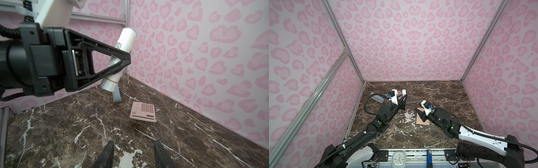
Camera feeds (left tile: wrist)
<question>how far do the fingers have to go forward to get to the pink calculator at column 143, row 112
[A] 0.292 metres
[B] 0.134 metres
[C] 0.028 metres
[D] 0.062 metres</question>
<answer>[A]</answer>
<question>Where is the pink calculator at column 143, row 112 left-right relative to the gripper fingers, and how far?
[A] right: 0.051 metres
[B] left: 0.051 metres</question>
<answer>[A]</answer>
